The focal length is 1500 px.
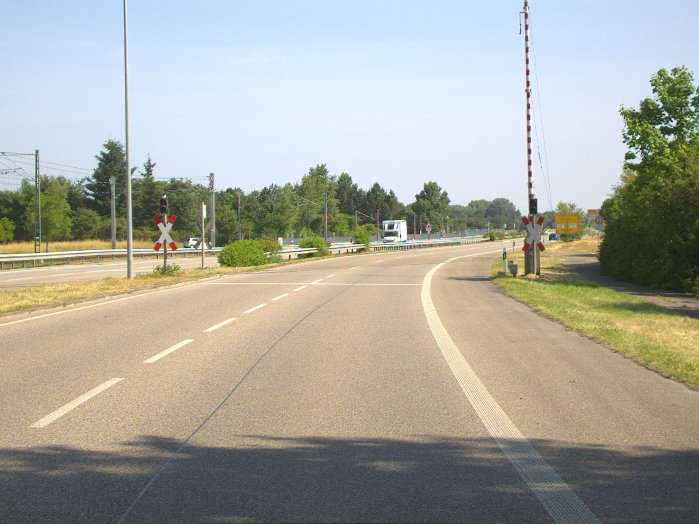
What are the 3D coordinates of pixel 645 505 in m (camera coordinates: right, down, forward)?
(1.68, 1.37, 8.51)

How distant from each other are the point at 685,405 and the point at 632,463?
3.68 m

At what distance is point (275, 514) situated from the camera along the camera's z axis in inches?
321

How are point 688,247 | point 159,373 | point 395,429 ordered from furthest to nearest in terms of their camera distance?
point 688,247 > point 159,373 > point 395,429

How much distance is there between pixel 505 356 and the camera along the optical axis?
61.9 feet

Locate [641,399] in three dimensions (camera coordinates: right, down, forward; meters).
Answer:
(2.74, 1.28, 14.08)

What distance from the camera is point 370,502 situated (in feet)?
27.7

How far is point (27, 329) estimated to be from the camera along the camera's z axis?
23423mm

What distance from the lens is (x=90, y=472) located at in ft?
31.0

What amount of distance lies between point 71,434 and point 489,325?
14573 mm

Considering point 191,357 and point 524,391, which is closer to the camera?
point 524,391

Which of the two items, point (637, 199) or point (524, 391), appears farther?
point (637, 199)

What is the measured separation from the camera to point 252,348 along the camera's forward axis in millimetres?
19843

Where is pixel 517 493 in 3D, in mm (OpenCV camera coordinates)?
(990, 1350, 8808)

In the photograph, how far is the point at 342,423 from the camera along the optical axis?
39.5 ft

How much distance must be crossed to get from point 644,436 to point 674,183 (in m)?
37.8

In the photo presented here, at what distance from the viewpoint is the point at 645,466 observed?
993 cm

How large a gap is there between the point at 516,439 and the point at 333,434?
1386 millimetres

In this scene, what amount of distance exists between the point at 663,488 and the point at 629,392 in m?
5.59

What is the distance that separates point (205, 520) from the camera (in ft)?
26.2

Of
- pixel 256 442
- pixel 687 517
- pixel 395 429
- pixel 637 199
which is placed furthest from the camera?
pixel 637 199

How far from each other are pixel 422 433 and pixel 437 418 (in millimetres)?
1045

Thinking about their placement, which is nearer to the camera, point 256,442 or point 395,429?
point 256,442
